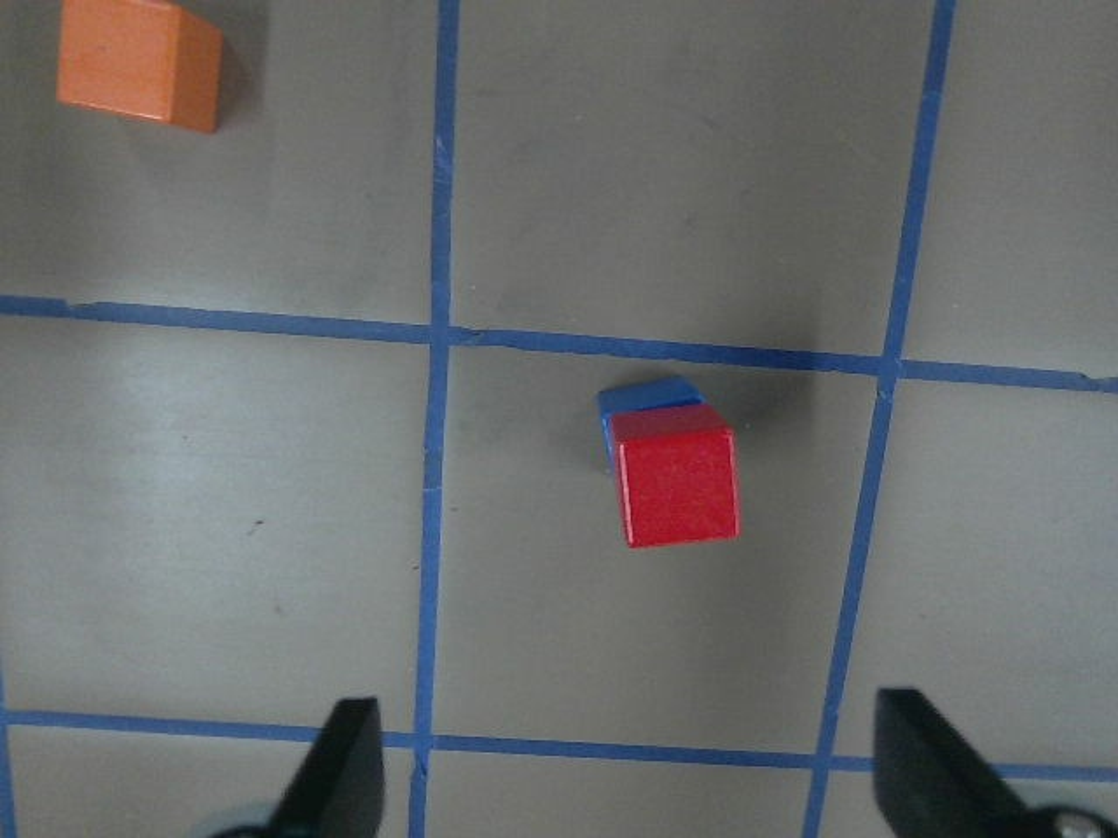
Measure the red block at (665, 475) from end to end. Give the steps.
True span ~ 4.8 cm
Endpoints: (618, 480), (734, 470)
Span in the image = sqrt((734 - 618)**2 + (480 - 470)**2) = 116 px
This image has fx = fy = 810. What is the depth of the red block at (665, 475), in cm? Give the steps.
Depth = focal length * true span / span in the image = 810 * 4.8 / 116 = 33.5 cm
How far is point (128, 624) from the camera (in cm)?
45.4
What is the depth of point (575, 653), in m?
0.465
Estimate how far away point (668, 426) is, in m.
0.345
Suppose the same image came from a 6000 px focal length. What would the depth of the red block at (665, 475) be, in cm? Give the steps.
Depth = focal length * true span / span in the image = 6000 * 4.8 / 116 = 248.3 cm
